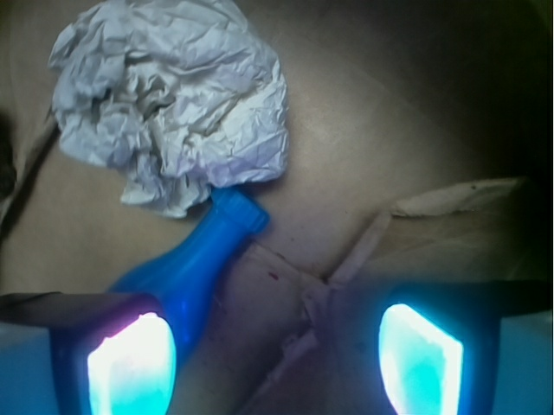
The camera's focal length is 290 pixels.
depth at the surface at (393,118) = 8.5 centimetres
distance from the surface at (299,16) to the surface at (473,46) = 5.5 centimetres
depth difference (the surface at (473,46) farther than the surface at (238,151)) = 2.1 centimetres
Euclidean the surface at (537,191)–the surface at (238,151) = 9.9 centimetres
the surface at (78,230) depth value = 9.1 centimetres
the surface at (299,16) camera depth = 8.2 centimetres
range to the surface at (537,191) = 8.6 centimetres
